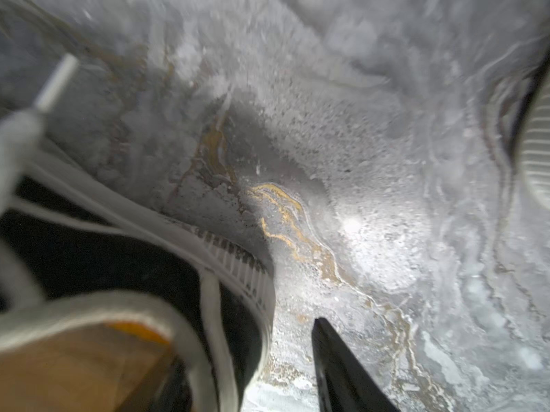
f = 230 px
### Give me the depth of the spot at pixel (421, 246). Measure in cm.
16.0 centimetres

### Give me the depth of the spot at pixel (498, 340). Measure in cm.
20.1 centimetres

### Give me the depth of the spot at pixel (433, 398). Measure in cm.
21.7 centimetres

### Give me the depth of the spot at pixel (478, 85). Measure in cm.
12.9 centimetres

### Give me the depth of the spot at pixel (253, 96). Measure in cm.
11.5 centimetres

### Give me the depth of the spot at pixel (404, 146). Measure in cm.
13.5 centimetres

